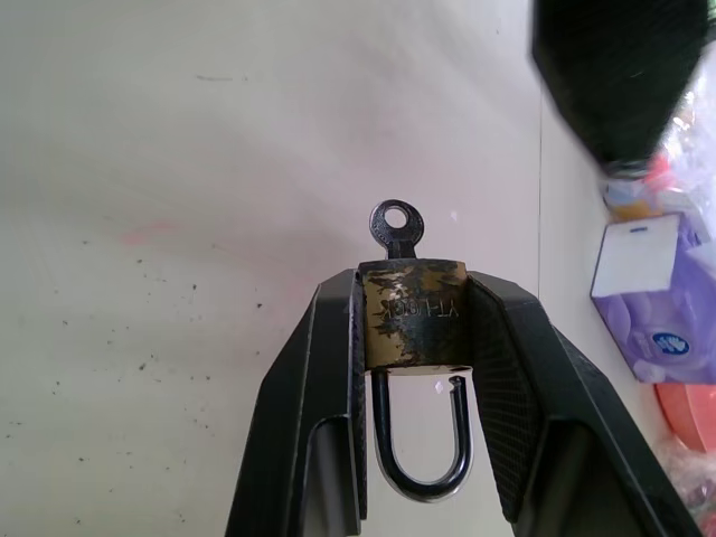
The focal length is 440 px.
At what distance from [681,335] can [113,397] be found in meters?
0.380

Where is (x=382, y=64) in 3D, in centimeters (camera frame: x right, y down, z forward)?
(1.5, -10.4, 22.4)

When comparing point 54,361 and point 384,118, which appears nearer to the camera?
point 54,361

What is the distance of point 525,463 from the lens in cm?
6.2

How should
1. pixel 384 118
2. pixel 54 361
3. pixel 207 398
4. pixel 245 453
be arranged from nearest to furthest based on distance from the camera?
1. pixel 245 453
2. pixel 54 361
3. pixel 207 398
4. pixel 384 118

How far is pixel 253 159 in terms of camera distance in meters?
0.164

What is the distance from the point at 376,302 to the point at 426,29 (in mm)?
223

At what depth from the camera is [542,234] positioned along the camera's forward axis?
31.7 cm

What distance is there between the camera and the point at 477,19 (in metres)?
0.296

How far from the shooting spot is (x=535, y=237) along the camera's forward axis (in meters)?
0.310

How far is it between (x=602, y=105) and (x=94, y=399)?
0.136 meters

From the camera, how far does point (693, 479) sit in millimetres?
365

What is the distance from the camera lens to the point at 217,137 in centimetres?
15.5

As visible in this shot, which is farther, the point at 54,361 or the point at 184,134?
the point at 184,134

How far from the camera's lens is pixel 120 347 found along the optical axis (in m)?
0.124

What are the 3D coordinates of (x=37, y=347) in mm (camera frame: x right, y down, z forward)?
(-80, 20, 111)

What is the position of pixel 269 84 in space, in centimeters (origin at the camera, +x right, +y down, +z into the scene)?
(-3.3, -7.3, 17.4)

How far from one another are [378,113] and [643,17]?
0.152 meters

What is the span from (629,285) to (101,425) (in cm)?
35.5

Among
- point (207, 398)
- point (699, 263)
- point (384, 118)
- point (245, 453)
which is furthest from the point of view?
point (699, 263)

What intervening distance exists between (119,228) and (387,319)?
8.8 centimetres

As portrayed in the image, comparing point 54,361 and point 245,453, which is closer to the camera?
point 245,453

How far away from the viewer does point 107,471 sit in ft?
0.384
